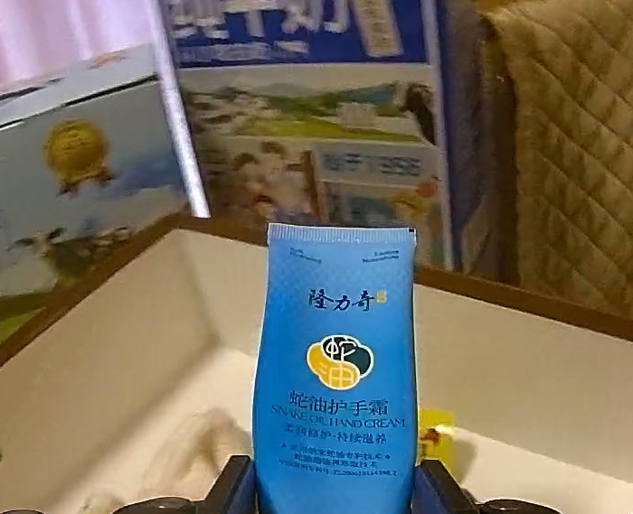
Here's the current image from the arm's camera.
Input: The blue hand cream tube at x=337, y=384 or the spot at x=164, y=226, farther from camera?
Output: The spot at x=164, y=226
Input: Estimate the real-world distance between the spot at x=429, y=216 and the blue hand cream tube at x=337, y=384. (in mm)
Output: 360 mm
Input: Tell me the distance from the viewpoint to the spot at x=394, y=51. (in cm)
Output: 43.4 cm
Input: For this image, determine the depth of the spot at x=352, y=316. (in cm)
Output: 16.2 cm
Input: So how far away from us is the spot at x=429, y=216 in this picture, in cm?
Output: 49.4 cm
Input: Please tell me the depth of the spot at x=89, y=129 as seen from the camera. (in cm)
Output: 46.4 cm
